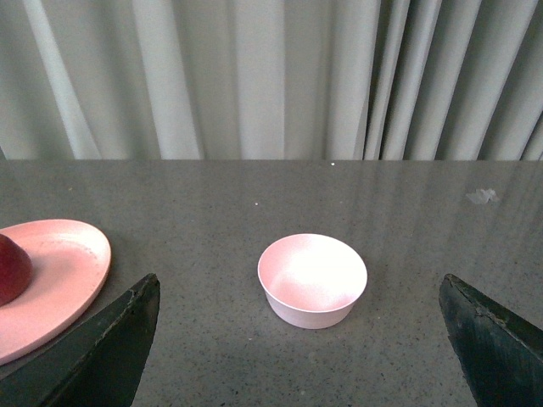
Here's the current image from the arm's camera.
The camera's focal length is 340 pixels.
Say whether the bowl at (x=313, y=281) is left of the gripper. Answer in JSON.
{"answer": false}
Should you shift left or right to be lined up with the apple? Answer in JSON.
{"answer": "left"}
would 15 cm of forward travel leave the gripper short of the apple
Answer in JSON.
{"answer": true}
